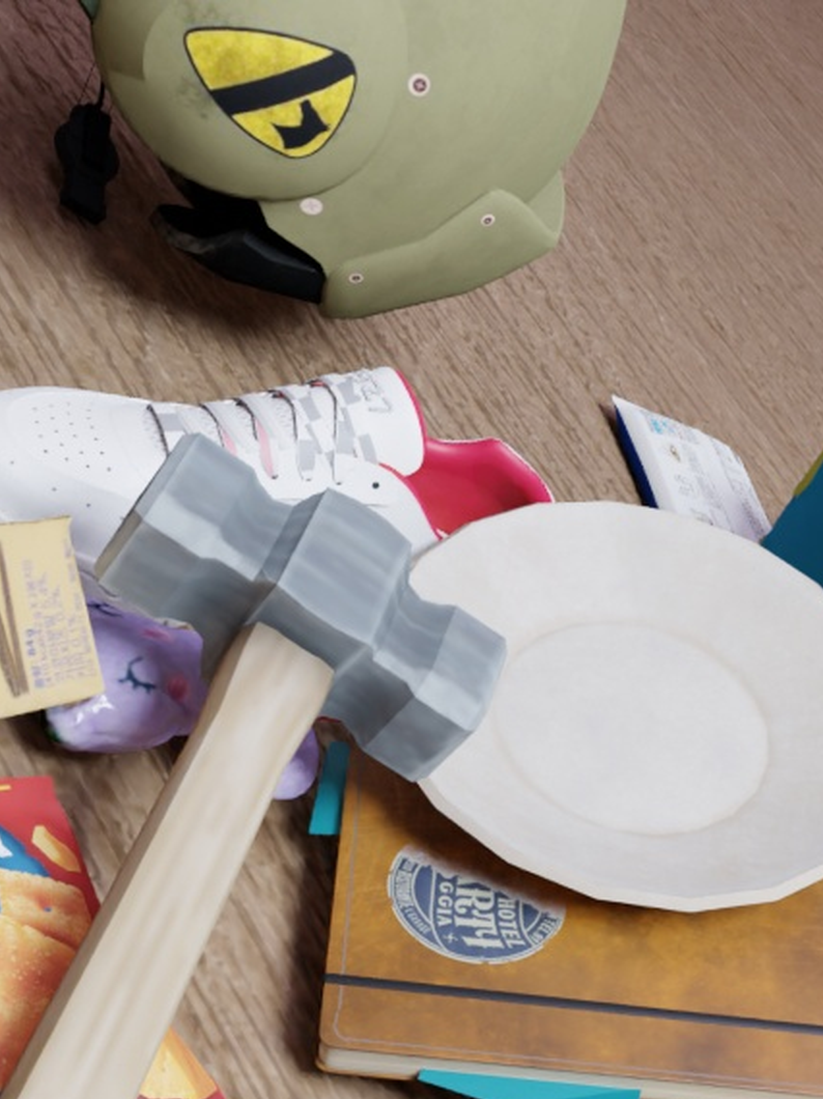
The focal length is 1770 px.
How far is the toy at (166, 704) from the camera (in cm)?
57.6
